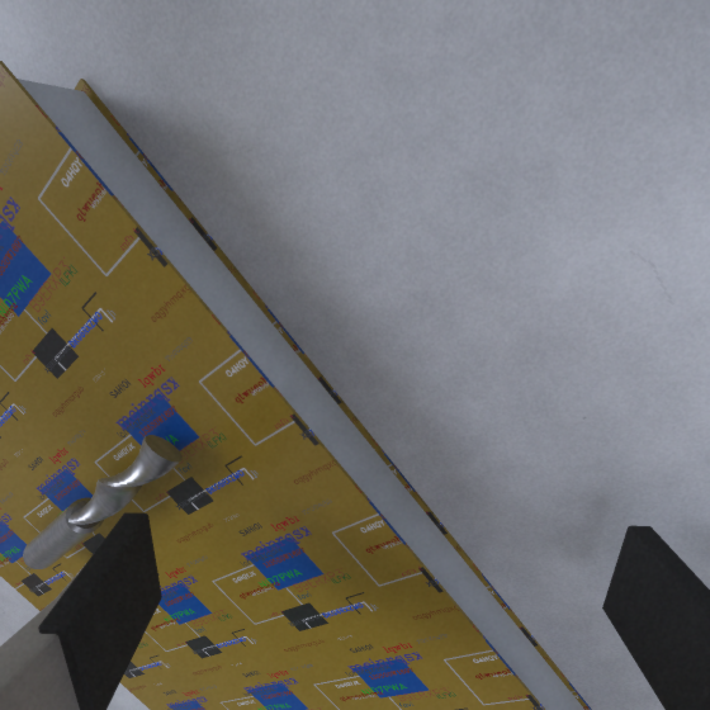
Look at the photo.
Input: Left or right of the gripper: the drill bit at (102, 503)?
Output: left
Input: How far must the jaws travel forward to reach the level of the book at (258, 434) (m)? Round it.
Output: roughly 0.01 m
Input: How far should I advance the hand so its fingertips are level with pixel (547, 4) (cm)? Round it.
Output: roughly 1 cm
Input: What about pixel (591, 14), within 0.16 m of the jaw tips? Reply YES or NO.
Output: YES
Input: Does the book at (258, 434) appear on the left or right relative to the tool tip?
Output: left
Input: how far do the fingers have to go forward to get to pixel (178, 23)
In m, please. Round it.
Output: roughly 0.03 m
